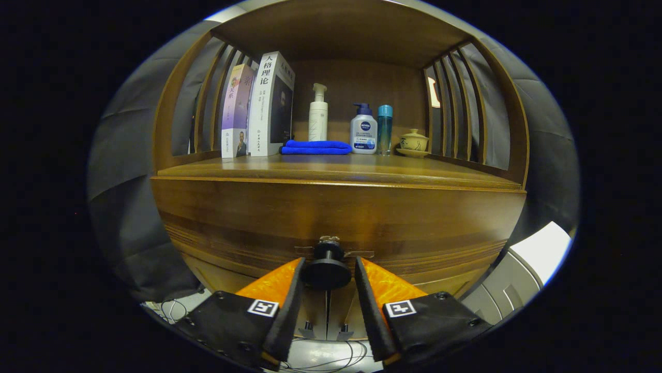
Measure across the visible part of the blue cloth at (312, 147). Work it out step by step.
Physical span: about 13.1 cm
Edges: (283, 147), (350, 147)
Span in the image = 350 - 283 = 67 px
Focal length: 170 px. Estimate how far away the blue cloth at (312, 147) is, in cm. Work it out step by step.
Depth = focal length * physical span / span in the image = 170 * 13.1 / 67 = 33.2 cm
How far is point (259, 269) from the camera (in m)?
0.164
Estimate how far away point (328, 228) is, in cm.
14.4
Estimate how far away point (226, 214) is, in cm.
14.2
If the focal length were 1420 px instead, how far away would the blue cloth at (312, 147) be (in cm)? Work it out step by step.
Depth = focal length * physical span / span in the image = 1420 * 13.1 / 67 = 277.6 cm
